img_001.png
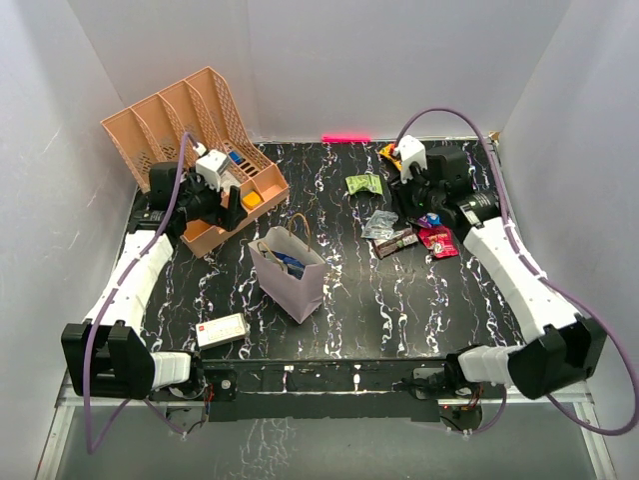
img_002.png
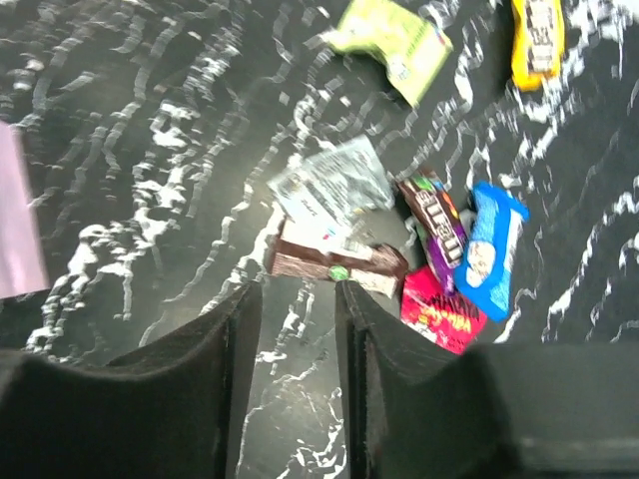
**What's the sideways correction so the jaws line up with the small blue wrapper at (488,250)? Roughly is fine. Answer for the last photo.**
right 154 mm

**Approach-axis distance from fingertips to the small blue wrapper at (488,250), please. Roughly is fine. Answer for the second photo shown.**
approximately 123 mm

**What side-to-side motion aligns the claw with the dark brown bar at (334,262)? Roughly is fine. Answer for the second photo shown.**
right 23 mm

